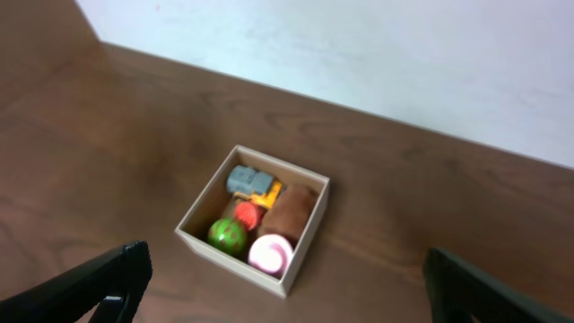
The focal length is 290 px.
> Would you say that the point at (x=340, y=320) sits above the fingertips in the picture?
No.
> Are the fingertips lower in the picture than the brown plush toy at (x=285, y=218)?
Yes.
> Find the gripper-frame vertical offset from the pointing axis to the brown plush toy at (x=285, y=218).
Move the gripper 0.211 meters down.
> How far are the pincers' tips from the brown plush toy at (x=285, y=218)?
Something like 0.383 meters.
